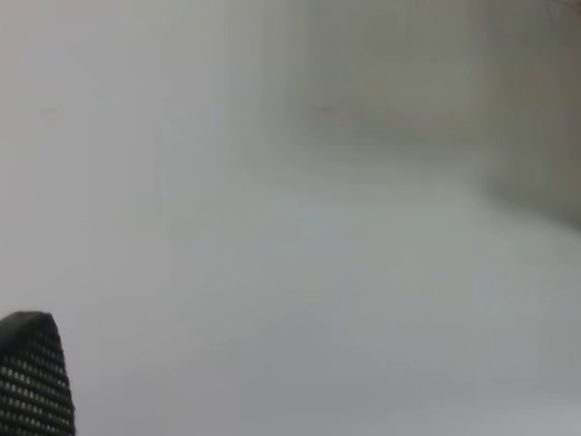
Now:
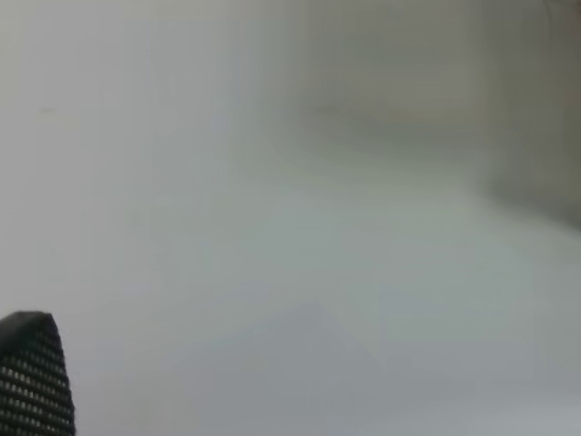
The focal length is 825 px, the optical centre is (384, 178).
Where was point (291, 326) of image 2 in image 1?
[44, 260]
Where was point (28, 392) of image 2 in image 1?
on the gripper
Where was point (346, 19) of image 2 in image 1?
[51, 3]
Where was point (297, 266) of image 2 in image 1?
[40, 208]
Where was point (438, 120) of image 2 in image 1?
[160, 56]
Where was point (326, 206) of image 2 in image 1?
[60, 152]
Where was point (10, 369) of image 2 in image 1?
on the gripper
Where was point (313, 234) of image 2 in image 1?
[52, 177]
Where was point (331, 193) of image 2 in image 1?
[64, 139]
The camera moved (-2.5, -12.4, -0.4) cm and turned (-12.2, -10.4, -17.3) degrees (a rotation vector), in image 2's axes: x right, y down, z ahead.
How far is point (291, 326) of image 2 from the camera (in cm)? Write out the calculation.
Match in image 1: (44, 260)
Lens distortion: small
Without the rotation = (44, 260) rotated by (12.2, 10.4, 17.3) degrees = (221, 7)
Shift in y = 7 − 326 = -319 px
Pixels from centre = 7 − 178 = -171 px
Depth = (focal length × move down − pixels from centre × move ahead) ÷ shift = (825 × (-12.4) − (-171) × (-0.4)) ÷ (-319) = (-10230 − 68.4) ÷ (-319) = -10298.4 ÷ (-319) = 32.3 cm
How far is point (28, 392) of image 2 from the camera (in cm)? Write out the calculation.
Match in image 1: it moves with the camera, so can't triangulate
Depth by eye ≈ 10.9 cm
